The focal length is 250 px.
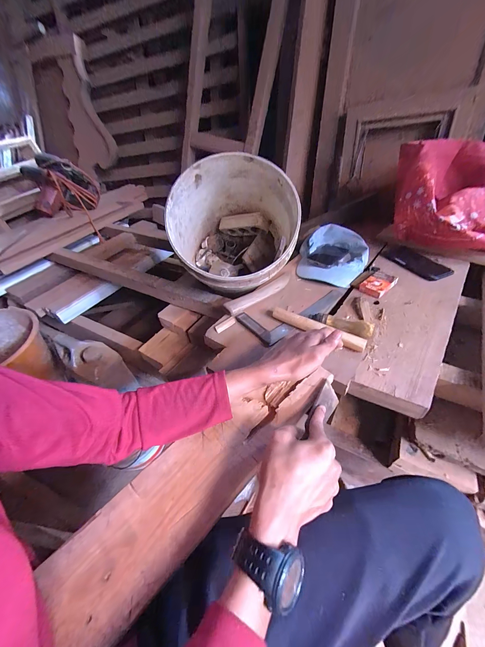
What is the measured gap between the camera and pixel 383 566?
29.3 centimetres

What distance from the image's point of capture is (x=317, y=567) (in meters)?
0.298

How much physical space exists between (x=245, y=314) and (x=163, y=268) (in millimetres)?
866

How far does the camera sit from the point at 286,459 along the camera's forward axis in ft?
0.916

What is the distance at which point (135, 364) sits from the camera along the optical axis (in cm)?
83.9

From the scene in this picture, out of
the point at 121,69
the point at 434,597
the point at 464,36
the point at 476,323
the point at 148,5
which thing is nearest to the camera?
the point at 434,597

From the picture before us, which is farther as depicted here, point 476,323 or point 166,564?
point 476,323

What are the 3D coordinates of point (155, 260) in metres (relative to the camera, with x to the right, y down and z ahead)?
(-0.426, -0.307, 1.216)

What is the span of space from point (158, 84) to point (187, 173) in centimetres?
142.6

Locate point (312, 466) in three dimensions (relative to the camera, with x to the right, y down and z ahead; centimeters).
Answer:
(7.7, 15.8, 27.5)

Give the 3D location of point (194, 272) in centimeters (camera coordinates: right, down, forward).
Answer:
(-10.6, -11.3, 55.2)

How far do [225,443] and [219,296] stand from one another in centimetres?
43.7

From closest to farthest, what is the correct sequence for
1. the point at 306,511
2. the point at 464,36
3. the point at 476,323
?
1. the point at 306,511
2. the point at 476,323
3. the point at 464,36

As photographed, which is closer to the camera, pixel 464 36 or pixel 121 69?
pixel 464 36

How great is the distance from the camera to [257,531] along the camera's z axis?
236mm

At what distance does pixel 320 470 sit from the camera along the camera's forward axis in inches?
10.86

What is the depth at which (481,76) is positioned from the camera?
0.657m

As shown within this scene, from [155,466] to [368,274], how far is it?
633 mm

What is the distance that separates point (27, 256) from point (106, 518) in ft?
3.897

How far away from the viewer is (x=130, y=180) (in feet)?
5.229

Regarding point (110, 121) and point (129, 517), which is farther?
point (110, 121)

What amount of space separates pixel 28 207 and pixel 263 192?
3.987ft

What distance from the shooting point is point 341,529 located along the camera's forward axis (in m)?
0.315
